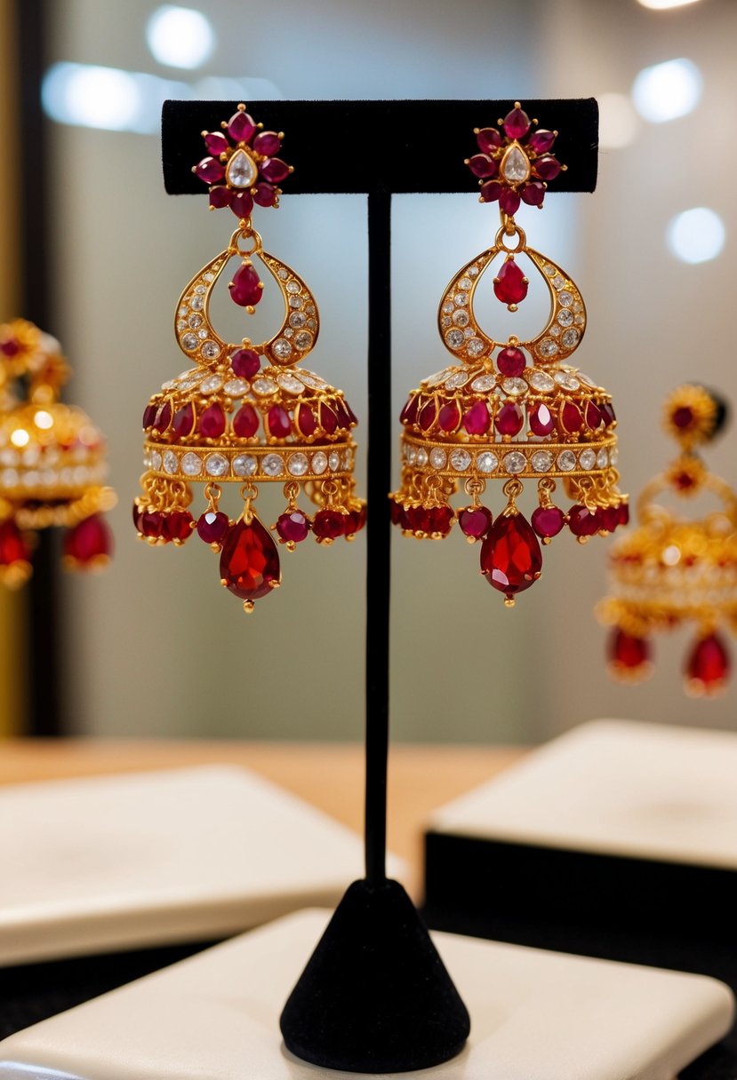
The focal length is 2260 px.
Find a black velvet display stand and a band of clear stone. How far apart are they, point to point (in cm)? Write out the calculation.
Black velvet display stand: at (381, 924), depth: about 33.7 cm
Band of clear stone: at (510, 458), depth: about 31.8 cm
Offset across the image: about 7.1 cm
Depth offset = 33.7 - 31.8 = 1.9 cm
Distance = sqrt(offset across the image^2 + depth offset^2) = sqrt(7.1^2 + 1.9^2) = 7.3 cm
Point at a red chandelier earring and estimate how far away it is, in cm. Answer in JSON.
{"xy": [245, 394], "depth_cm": 32.0}
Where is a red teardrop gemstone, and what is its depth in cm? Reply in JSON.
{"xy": [511, 555], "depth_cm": 31.6}
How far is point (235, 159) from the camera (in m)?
0.32
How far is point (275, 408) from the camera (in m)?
0.32
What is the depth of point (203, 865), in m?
0.44
